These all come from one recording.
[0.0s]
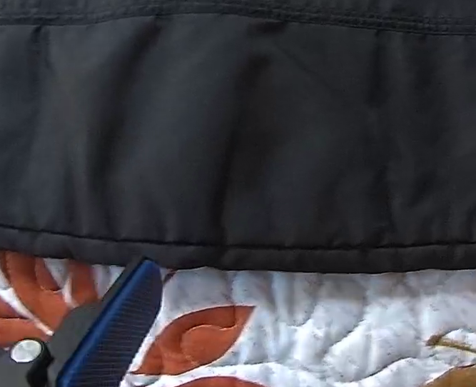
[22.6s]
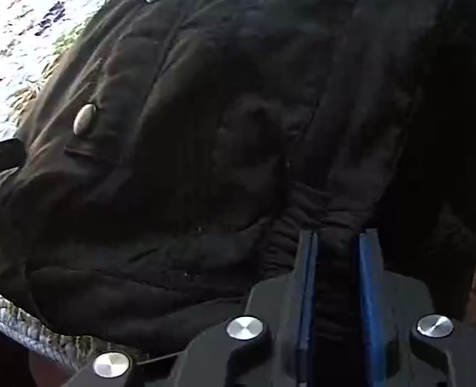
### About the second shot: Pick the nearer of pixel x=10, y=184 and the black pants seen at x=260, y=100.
the black pants seen at x=260, y=100

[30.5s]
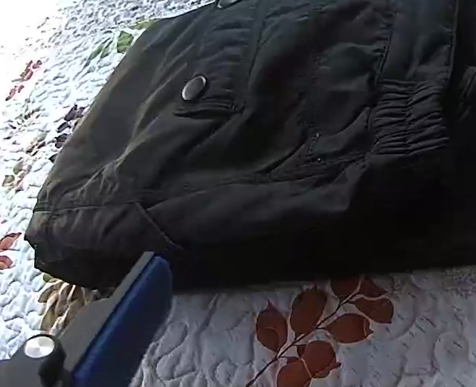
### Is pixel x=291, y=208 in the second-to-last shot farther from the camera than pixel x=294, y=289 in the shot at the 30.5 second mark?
no

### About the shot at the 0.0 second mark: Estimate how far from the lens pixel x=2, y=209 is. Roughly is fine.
17 cm

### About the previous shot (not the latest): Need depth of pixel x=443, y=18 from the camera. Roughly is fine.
14 cm

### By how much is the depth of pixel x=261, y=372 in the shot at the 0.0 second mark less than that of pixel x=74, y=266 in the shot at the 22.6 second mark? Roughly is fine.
4 cm

